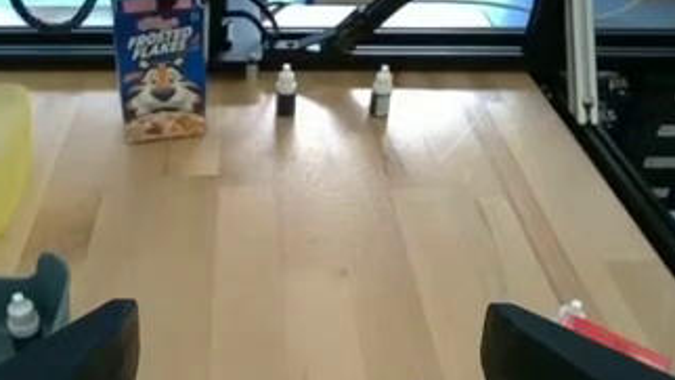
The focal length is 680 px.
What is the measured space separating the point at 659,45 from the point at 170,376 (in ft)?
2.183

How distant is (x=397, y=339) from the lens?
0.442 metres

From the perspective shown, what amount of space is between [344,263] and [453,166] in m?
0.163

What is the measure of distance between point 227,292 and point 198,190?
121 millimetres

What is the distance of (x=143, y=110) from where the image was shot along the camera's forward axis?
0.579 meters

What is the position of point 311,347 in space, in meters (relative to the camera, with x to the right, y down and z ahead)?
(-0.018, 0.099, 0.427)

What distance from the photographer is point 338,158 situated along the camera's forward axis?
604 millimetres

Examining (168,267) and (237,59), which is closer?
(168,267)

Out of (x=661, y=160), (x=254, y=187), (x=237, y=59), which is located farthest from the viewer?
(x=661, y=160)

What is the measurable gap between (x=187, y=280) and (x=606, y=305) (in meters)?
0.287

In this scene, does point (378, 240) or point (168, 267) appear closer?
point (168, 267)

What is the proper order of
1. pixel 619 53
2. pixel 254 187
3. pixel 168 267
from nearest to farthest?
pixel 168 267 → pixel 254 187 → pixel 619 53

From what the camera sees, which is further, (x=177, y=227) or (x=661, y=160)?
(x=661, y=160)

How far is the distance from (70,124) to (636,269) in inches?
19.15

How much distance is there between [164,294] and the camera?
1.478 feet

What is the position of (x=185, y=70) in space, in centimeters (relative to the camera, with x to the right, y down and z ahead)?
(-13.0, -10.2, 56.9)

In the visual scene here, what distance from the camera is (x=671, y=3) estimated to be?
3.363 metres

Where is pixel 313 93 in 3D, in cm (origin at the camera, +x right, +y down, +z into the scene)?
(-2.7, -9.7, 69.2)

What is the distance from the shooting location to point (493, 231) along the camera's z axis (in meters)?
0.538

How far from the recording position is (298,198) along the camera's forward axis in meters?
0.550

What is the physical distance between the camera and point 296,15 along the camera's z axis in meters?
0.807

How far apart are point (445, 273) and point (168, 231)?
8.09 inches

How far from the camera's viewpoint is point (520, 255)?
1.708 feet
